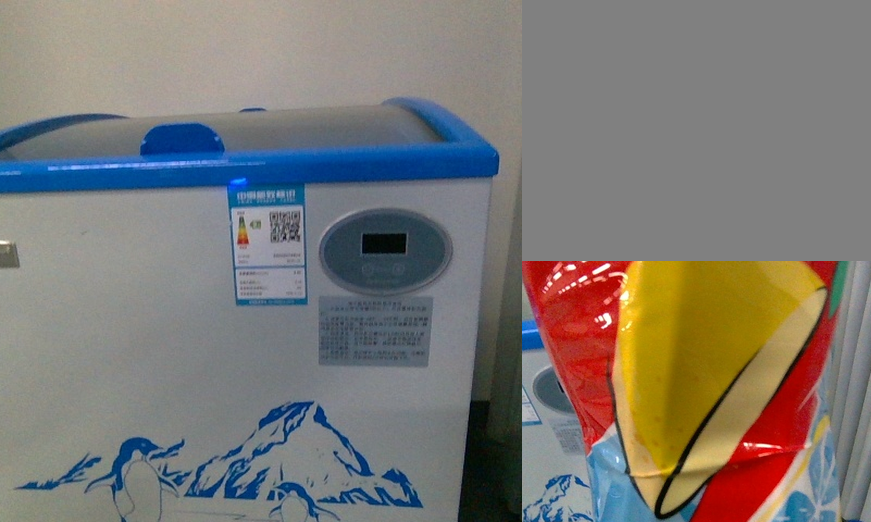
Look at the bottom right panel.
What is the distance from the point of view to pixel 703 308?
0.059m

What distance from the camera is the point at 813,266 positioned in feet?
0.206

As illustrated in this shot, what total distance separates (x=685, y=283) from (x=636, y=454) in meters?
0.034

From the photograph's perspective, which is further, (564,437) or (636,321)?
(564,437)

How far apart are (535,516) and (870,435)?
0.607 metres

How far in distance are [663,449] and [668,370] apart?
0.015 m

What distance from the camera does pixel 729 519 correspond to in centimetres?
6.0

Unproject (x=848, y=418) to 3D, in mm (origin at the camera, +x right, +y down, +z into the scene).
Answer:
(290, 52, 597)

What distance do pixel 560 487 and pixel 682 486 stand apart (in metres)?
0.508

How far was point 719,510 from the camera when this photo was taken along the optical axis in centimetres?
6.0

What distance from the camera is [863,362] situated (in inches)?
20.43

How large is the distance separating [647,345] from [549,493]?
0.535m

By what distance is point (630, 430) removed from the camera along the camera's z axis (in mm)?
60

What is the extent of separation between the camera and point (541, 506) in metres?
0.523

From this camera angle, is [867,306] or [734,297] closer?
[734,297]

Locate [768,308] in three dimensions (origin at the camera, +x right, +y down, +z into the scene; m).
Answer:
(0.014, -0.016, 0.062)

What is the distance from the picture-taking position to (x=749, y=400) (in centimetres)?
6.3

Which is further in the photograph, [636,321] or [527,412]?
[527,412]

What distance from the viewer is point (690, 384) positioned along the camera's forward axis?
0.199 ft

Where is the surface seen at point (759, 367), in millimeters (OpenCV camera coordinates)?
(12, -5, 62)
